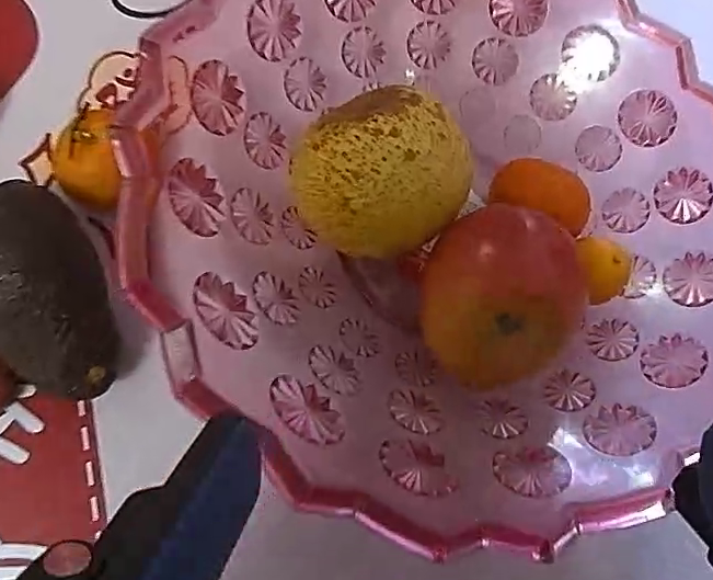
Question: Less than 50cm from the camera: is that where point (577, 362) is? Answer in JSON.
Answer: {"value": true}

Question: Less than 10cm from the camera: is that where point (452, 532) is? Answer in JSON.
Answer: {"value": false}

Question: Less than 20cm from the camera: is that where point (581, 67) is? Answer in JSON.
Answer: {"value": false}

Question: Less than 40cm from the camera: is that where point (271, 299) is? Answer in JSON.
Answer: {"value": true}

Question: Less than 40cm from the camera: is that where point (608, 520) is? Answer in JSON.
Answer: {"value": true}

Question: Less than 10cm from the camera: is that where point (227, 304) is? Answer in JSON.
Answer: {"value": false}

